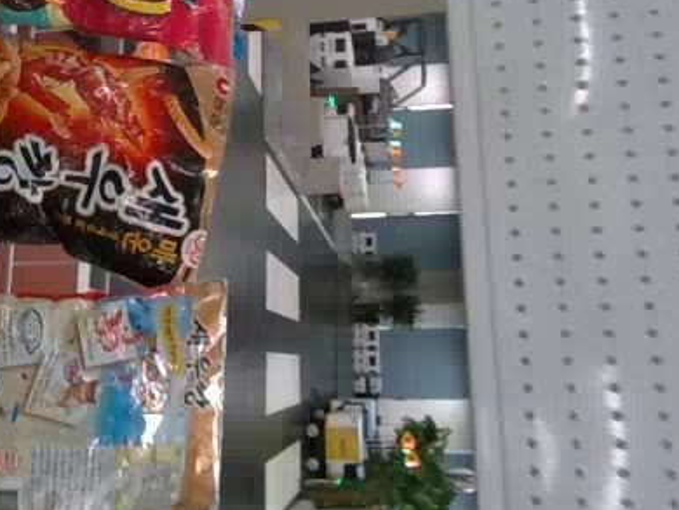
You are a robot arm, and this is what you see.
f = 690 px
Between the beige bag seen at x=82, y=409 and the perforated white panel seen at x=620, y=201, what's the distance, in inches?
13.7 inches.
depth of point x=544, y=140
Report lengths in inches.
17.9 inches.
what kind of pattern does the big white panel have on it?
it's covered in rows of small dark holes.
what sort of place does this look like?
it looks like a large indoor space, maybe a lab or workshop, with machines and plants in the background.
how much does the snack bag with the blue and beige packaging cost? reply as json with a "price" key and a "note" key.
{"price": null, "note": "can't tell the price from the photo"}
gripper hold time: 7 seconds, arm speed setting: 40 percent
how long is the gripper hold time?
the gripper hold time is 7 seconds.
